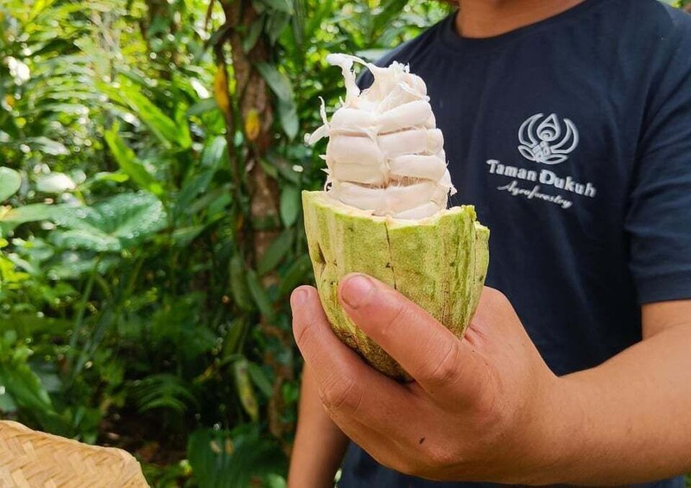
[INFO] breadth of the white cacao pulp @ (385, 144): 6 centimeters.
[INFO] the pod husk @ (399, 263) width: 8 centimeters.
